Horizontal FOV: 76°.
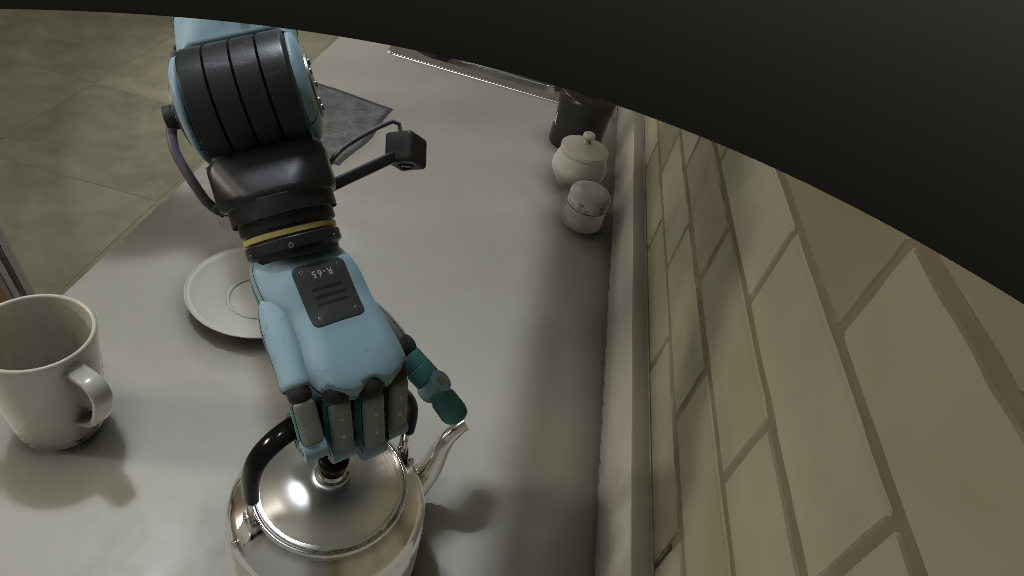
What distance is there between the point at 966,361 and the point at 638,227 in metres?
0.624

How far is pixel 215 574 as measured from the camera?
512 mm

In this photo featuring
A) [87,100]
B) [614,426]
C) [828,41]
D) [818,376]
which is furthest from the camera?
[87,100]

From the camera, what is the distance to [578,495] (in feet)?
2.108

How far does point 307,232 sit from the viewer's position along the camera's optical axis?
400mm

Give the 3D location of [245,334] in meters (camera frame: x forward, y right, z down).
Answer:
(0.670, -0.272, 0.047)

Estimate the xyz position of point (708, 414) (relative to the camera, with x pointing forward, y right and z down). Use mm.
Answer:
(479, 143, 92)

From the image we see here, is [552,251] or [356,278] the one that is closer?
[356,278]

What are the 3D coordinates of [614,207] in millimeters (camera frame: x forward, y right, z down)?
(1054, 164, -129)

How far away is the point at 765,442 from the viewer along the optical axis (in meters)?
0.381

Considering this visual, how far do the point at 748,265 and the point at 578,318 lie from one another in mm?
373

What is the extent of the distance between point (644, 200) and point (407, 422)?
22.85 inches

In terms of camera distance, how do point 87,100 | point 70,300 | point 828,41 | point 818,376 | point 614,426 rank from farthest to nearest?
point 87,100, point 614,426, point 70,300, point 818,376, point 828,41

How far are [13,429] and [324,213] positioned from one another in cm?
35.4

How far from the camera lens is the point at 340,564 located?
1.483 feet

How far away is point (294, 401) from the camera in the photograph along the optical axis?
0.383m

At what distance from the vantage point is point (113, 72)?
2653 millimetres

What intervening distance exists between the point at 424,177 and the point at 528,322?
0.322m

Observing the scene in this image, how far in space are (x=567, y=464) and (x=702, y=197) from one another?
29.9cm

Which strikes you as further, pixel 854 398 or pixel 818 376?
pixel 818 376

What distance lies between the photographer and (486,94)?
1271 millimetres

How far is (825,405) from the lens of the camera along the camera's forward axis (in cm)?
33.1

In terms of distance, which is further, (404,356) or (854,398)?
(404,356)
